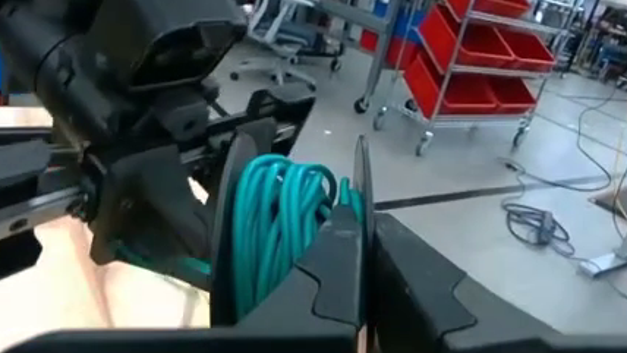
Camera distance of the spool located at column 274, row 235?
The z-distance from the camera to the spool located at column 274, row 235 is 11.7 cm.
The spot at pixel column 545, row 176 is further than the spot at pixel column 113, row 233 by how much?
Subtracting the depth of the spot at pixel column 113, row 233 from that of the spot at pixel column 545, row 176 gives 302.8 cm.
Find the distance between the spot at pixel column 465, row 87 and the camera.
Looking through the camera, the spot at pixel column 465, row 87 is about 315.3 cm away.
